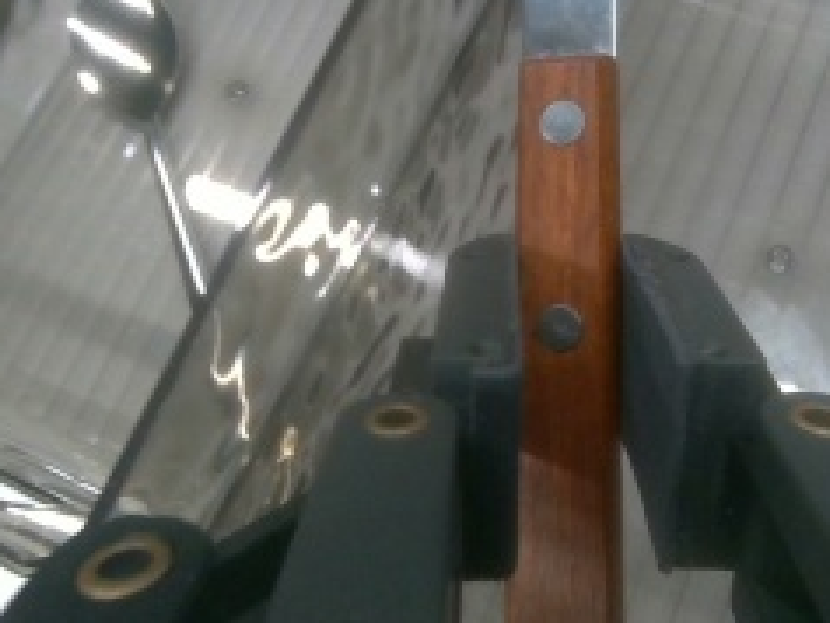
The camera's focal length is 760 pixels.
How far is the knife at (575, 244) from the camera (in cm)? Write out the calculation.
True size ≈ 1.1 cm
Endpoints: (521, 244), (619, 245)
Size in pixels = √((619 − 521)² + (245 − 244)²) = 98 px
Depth = focal length × true size ÷ size in pixels = 760 × 1.1 ÷ 98 = 8.5 cm
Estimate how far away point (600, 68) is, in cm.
8.4
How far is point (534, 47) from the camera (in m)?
0.087
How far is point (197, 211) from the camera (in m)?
0.242
